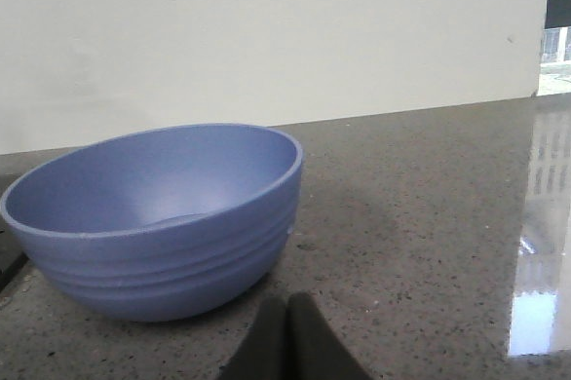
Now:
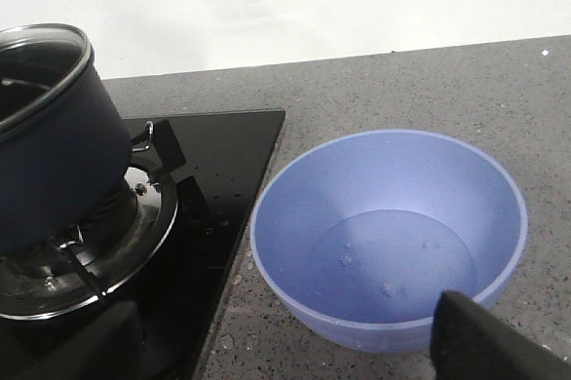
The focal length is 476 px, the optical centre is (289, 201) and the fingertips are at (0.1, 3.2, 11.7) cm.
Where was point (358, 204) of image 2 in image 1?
[154, 210]
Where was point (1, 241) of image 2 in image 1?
out of view
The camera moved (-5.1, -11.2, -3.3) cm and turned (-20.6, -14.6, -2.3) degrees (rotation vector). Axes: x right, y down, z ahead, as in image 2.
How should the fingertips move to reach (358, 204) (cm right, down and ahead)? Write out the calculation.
Match in image 1: (154, 210)
Lens distortion: small
Without the rotation = (154, 210) rotated by (20.6, 14.6, 2.3) degrees = (279, 31)
Disparity in y = 31 - 204 = -173 px
Pixels from centre = 31 - 201 = -170 px
Depth = (focal length × move down - pixels from centre × move ahead) / disparity = (476 × (-11.2) - (-170) × (-3.3)) / (-173) = (-5331.2 - 561) / (-173) = -5892.2 / (-173) = 34.1 cm
Right of the camera = (x - centre x) × depth / focal length = (358 - 289) × 34.1 / 476 = 4.9 cm
Down from the camera = (y - centre y) × depth / focal length = (204 - 201) × 34.1 / 476 = 0.2 cm
From the fingertips = (right, down, depth) - fingertips = (4.9, 0.2, 34.1) - (0.1, 3.2, 11.7) = (4.8, -3.0, 22.4) cm
Would the fingertips close on that exact spot? no
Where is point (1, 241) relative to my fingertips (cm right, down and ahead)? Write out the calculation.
Match in image 1: out of view, so can't triangulate
Estimated depth ≈ 30.4 cm
Right of the camera ≈ -18.2 cm
Down from the camera ≈ 2.5 cm
From the fingertips = (right, down, depth) - fingertips = (-18.2, 2.5, 30.4) - (0.1, 3.2, 11.7) = (-18.3, -0.7, 18.7) cm
Would the fingertips close on that exact spot? no
